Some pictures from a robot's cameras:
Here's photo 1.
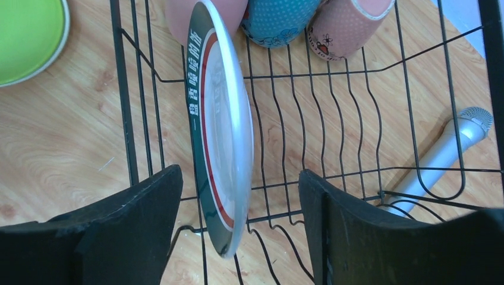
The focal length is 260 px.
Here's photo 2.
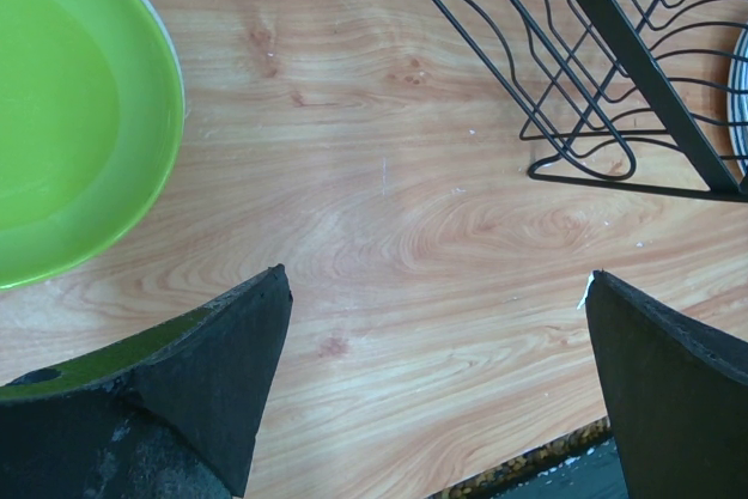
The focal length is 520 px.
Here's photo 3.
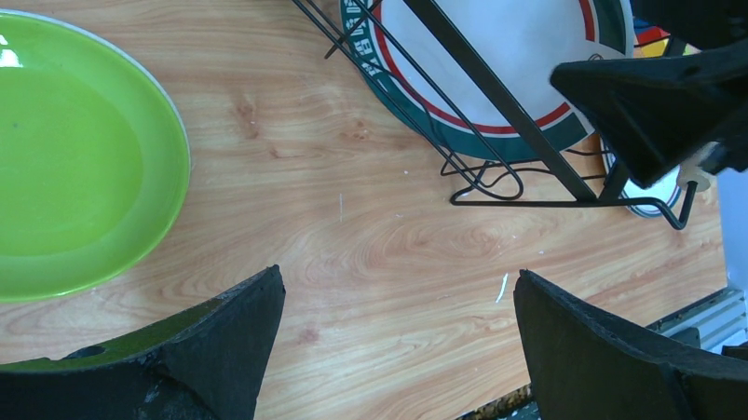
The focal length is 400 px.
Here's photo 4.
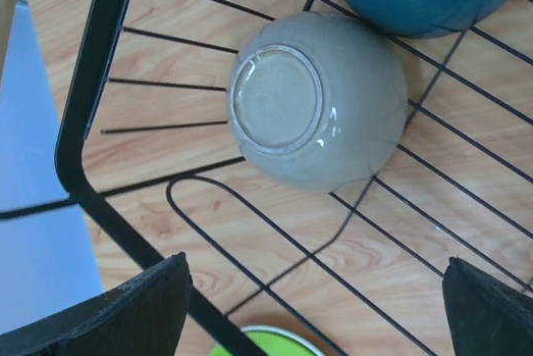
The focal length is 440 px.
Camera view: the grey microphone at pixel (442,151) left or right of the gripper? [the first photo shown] The answer is right.
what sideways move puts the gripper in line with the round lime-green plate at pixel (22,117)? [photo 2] Just about 0.175 meters to the left.
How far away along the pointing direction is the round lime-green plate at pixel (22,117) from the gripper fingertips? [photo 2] 0.086 meters more.
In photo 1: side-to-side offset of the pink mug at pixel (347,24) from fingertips Close to 0.106 meters to the right.
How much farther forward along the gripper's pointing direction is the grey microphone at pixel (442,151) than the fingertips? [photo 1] Approx. 0.136 meters.
